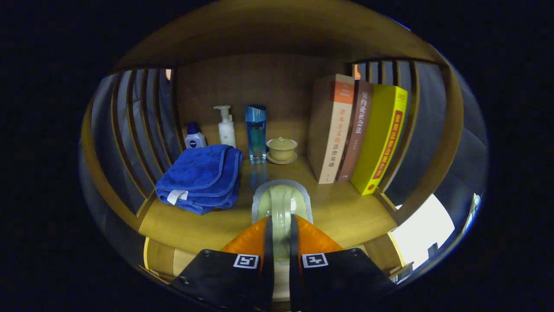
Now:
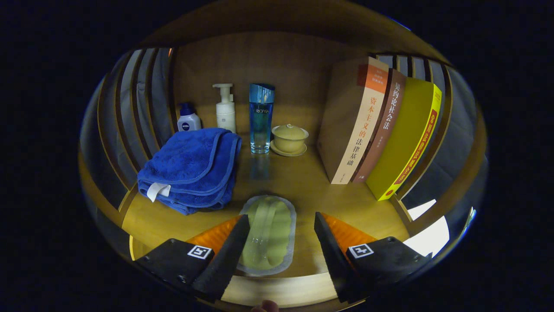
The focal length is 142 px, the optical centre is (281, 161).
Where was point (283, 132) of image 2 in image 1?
[276, 144]
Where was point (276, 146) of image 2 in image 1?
[271, 156]
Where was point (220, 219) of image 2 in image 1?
[230, 215]
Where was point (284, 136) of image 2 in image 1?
[277, 147]
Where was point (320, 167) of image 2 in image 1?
[309, 171]
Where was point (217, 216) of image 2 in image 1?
[227, 213]
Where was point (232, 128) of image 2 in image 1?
[233, 144]
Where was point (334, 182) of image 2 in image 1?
[321, 182]
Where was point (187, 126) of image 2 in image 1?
[194, 143]
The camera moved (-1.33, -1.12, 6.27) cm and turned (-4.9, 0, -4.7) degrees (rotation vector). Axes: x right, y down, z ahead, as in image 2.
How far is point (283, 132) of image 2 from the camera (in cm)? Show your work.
Match in image 1: (276, 144)
Lens distortion: too large to triangulate
Estimated depth ≈ 30.7 cm
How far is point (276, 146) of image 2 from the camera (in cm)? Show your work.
Match in image 1: (271, 156)
Lens distortion: small
With the camera's turn undone = (271, 156) rotated by (4.9, 0, 4.7) degrees = (272, 143)
Disparity in x = 272 - 276 = -4 px, too small to triangulate
Estimated depth ≈ 33.0 cm
